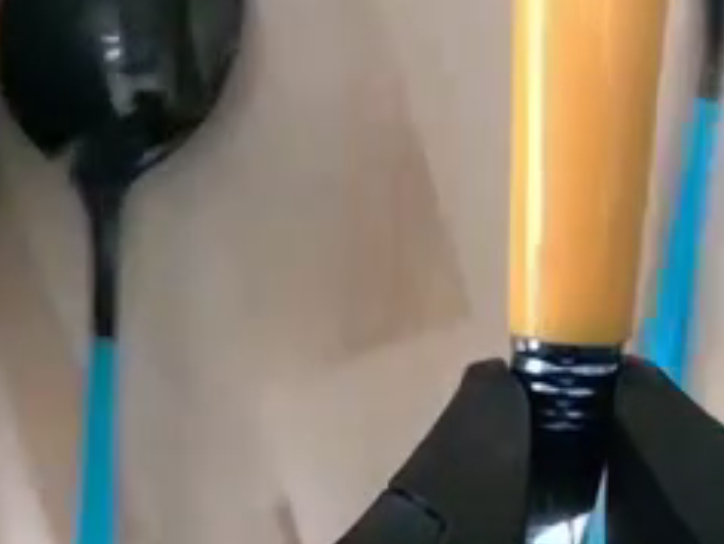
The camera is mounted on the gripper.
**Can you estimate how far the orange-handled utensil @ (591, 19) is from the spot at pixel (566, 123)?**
10 millimeters

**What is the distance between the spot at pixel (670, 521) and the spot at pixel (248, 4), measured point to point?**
140 millimeters

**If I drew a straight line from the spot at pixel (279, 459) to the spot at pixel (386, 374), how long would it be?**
26 millimeters

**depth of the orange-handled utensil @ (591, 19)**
87 millimeters

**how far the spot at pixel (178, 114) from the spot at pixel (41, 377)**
56 millimeters

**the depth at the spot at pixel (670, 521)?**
68 millimeters

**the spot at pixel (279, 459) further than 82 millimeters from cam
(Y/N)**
Y

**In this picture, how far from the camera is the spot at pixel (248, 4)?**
184 millimeters

